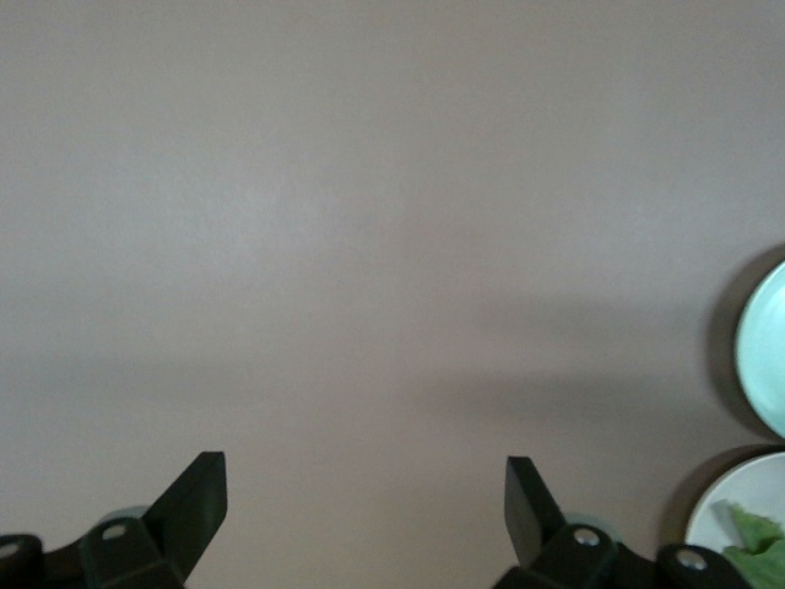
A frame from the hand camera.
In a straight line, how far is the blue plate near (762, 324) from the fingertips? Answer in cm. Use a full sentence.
Right now, the blue plate near (762, 324) is 44cm from the gripper tips.
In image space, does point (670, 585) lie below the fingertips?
Yes.
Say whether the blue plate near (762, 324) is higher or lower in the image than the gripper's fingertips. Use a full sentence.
In the image, the blue plate near (762, 324) appears higher than the gripper's fingertips.
